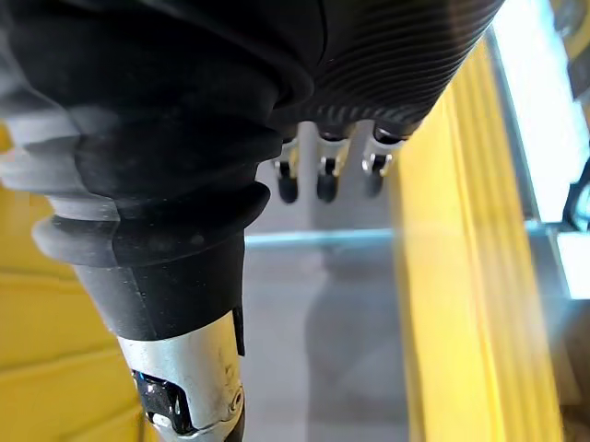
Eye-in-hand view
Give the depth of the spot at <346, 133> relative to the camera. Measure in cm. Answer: 13.7 cm
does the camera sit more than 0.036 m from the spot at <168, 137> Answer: yes
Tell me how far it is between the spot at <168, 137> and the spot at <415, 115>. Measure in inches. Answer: 3.0 in
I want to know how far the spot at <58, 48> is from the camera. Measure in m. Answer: 0.037 m
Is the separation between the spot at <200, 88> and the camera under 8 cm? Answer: yes
